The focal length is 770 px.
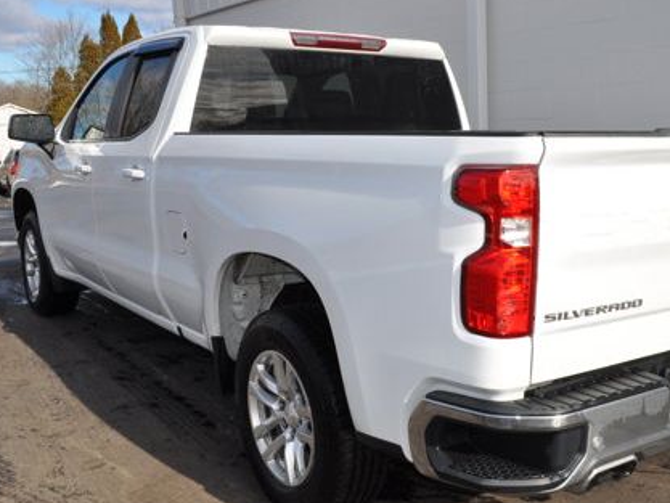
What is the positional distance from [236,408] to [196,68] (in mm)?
1706

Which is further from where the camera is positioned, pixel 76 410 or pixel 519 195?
pixel 76 410

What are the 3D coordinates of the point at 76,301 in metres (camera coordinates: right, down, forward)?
(-2.11, 0.41, 6.52)

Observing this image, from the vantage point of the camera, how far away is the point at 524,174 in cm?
208

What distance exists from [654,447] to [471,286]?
830 mm

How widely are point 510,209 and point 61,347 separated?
4.38 metres

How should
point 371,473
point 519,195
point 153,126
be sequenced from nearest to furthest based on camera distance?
point 519,195, point 371,473, point 153,126

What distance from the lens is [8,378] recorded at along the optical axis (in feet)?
16.6

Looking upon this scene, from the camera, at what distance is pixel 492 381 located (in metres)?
2.14

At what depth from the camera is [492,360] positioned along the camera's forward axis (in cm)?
213

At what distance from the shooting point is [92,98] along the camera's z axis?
523 centimetres

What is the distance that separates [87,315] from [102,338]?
798 mm

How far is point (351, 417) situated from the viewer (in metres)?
2.70

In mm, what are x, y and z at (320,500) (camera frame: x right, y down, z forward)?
(-53, 932, 2870)

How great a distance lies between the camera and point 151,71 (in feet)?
14.3

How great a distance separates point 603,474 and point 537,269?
2.25ft

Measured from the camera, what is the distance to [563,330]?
7.22 feet

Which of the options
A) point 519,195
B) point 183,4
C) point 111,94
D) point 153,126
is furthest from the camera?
point 183,4

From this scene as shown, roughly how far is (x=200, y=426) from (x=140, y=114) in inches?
67.6

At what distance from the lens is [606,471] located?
88.4 inches

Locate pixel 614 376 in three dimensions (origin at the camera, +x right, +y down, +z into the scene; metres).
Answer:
(0.89, 0.40, 2.37)

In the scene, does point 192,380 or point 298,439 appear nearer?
point 298,439

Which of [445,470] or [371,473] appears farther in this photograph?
[371,473]
